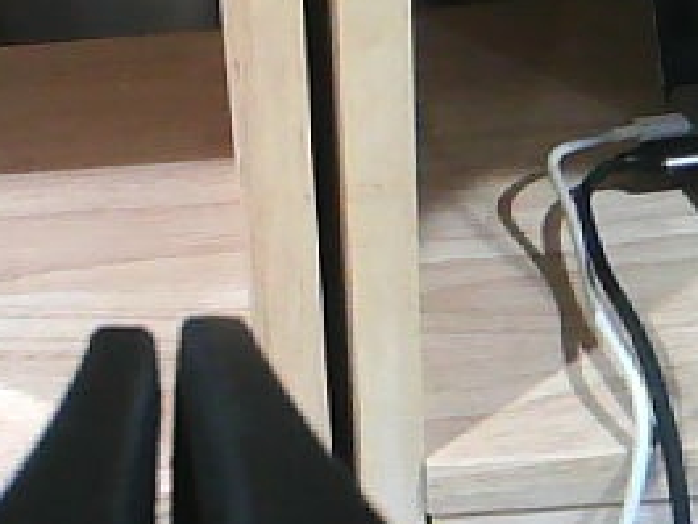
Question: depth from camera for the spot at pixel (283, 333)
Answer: roughly 32.2 centimetres

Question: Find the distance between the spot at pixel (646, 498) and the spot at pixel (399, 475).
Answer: roughly 6.4 centimetres

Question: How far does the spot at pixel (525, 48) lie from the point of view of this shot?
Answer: roughly 57.4 centimetres

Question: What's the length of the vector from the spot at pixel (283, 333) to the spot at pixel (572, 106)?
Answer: roughly 24.0 centimetres

